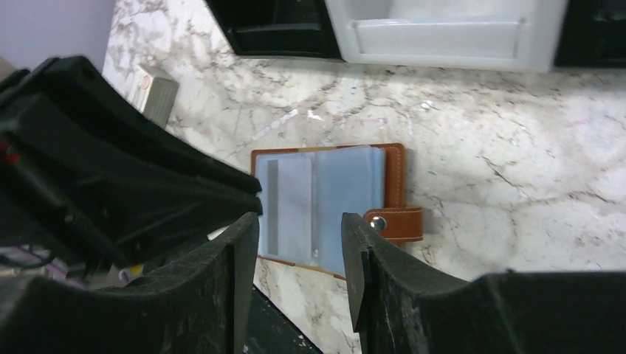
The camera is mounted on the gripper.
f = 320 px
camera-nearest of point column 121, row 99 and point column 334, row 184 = point column 121, row 99
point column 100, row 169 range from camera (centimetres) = 14.0
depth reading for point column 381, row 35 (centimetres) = 19.3
